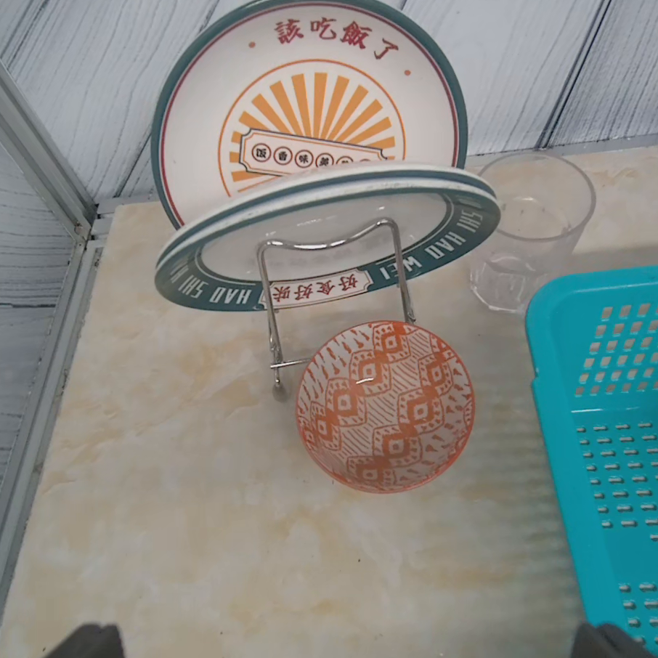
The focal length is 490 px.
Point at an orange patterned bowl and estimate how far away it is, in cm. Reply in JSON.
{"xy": [384, 400], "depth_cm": 36.3}
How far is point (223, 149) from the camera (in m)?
0.309
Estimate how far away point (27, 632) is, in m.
0.328
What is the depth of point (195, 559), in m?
0.337
